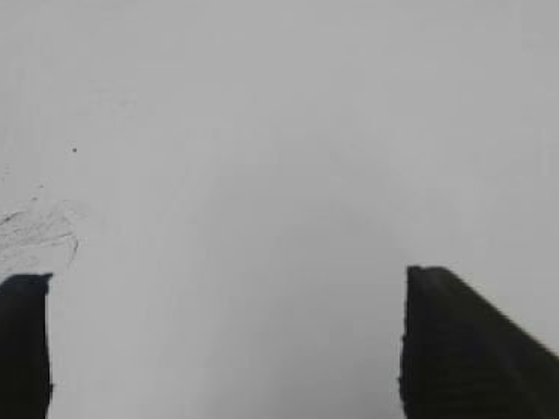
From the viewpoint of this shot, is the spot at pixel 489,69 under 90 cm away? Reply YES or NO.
YES
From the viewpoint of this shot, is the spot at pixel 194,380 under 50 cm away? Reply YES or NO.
YES
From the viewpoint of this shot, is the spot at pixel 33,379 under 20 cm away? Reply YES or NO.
YES
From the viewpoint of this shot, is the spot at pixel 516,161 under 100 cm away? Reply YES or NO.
YES
